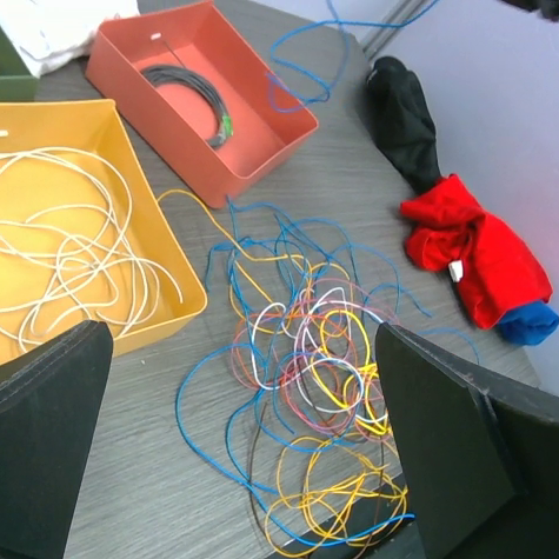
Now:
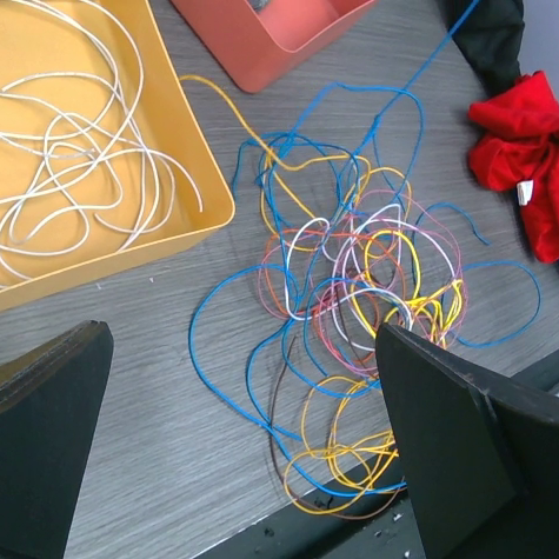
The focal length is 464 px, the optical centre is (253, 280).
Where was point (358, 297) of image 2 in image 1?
[317, 367]
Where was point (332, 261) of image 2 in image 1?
[293, 339]
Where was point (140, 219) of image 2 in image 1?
[132, 313]
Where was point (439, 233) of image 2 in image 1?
[384, 310]
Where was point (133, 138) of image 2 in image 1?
[125, 250]
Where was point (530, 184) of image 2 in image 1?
[459, 263]
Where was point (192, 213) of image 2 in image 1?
[173, 305]
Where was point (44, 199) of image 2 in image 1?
[56, 302]
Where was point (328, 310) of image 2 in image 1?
[293, 380]
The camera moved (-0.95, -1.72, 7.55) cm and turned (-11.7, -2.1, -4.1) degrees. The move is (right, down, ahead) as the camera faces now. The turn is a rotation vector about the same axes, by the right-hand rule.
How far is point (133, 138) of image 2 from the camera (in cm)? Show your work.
Match in image 1: (125, 250)
Lens distortion: small
With the camera's turn undone = (125, 250) rotated by (11.7, 2.1, 4.1) degrees = (145, 144)
Shift in x = 145 - 133 = 12 px
Pixels from centre = 145 - 253 = -108 px
Depth = (focal length * move right - pixels from centre * move ahead) / shift = (464 * (-0.95) - (-108) * 7.55) / 12 = (-440.8 - (-815.4)) / 12 = 374.6 / 12 = 31.2 cm
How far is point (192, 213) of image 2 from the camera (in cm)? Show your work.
Match in image 1: (173, 305)
Lens distortion: small
With the camera's turn undone = (173, 305) rotated by (11.7, 2.1, 4.1) degrees = (191, 205)
Shift in y = 205 - 213 = -8 px, too small to triangulate
Estimated depth ~ 31.4 cm
